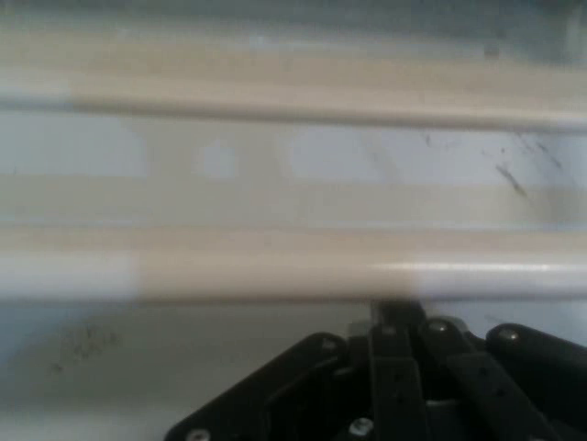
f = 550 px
Checking the spot at pixel column 1, row 330 against the spot at pixel column 460, row 24, the farther from the camera turns out to be the spot at pixel column 460, row 24.
Looking through the camera, the spot at pixel column 86, row 209 is about 26.9 cm away.
The camera is separated from the spot at pixel column 326, row 135 by 28.8 cm.
In camera coordinates, the spot at pixel column 73, row 352 has a depth of 22.0 cm.
The vector from the spot at pixel column 86, row 209 to the spot at pixel column 73, row 352 has a length of 7.6 cm.
